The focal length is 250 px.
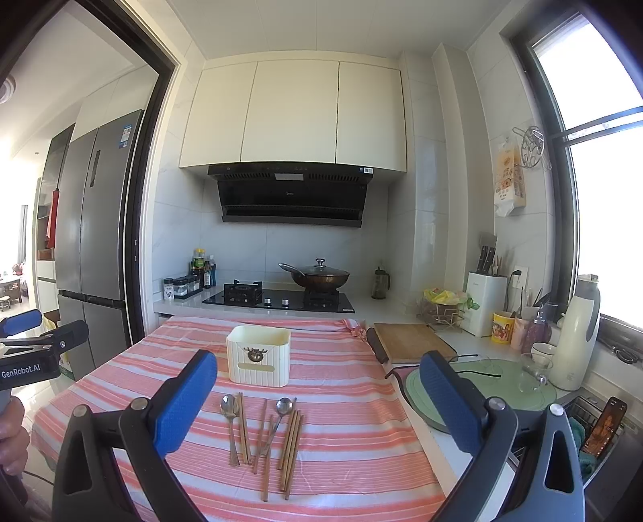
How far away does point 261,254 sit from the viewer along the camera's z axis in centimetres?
158.3

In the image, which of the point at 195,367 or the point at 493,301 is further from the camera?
the point at 493,301

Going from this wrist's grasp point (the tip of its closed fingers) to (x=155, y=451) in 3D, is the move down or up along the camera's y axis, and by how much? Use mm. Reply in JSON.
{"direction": "down", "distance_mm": 18}

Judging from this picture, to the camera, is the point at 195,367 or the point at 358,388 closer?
the point at 195,367

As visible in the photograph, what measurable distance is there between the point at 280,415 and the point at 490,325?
0.843 m

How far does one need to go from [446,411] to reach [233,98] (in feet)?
5.152

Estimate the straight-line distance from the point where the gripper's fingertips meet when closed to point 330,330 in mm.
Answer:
897

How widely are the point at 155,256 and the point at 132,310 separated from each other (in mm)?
295

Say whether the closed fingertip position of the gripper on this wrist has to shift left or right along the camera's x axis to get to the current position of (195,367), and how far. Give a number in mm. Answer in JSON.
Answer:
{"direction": "left", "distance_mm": 55}

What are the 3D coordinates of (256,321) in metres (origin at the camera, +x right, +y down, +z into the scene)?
(-0.258, 0.187, 1.015)

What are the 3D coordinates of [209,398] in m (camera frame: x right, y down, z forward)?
(-0.257, 0.289, 0.501)

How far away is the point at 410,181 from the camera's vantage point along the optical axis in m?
1.120

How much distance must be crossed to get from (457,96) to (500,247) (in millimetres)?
761

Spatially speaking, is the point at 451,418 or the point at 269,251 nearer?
the point at 451,418

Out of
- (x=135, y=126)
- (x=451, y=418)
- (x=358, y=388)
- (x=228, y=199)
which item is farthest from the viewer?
(x=228, y=199)

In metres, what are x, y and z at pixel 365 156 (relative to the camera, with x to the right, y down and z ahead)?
(0.250, -0.621, 1.145)

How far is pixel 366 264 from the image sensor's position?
1584mm

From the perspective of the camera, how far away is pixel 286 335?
2.223ft

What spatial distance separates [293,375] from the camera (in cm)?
65.7

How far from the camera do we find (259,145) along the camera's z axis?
1.129 metres

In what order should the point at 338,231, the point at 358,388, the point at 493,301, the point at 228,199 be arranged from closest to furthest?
the point at 358,388 → the point at 493,301 → the point at 228,199 → the point at 338,231

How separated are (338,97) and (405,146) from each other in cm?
45.7

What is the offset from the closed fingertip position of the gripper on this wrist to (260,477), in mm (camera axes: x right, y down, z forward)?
(-94, 290, 169)

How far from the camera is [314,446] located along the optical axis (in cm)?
38.9

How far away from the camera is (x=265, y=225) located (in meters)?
1.559

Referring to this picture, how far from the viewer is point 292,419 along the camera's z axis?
47.0cm

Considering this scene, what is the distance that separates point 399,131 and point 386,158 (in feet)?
0.624
